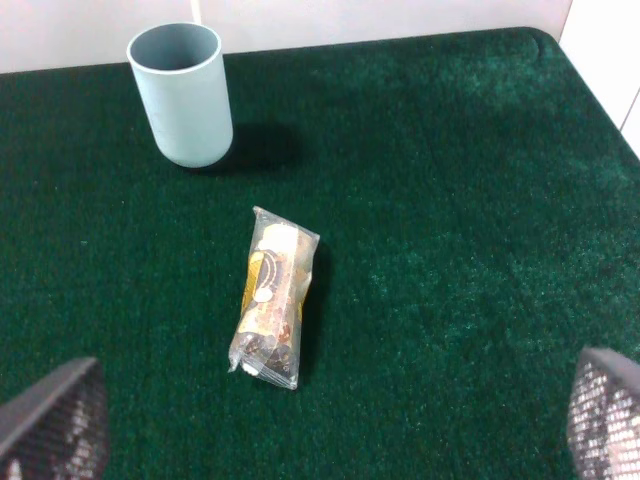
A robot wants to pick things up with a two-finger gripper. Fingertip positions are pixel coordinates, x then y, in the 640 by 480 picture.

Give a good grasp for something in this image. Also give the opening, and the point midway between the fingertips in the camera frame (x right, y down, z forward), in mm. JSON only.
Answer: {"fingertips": [[232, 294], [321, 302]], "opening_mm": 65, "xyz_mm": [-33, 42, 440]}

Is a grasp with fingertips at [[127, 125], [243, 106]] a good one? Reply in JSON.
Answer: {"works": false, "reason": "slips"}

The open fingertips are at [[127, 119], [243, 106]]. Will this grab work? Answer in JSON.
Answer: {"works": false, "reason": "slips"}

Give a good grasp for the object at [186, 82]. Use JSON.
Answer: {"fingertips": [[123, 86], [235, 70]]}

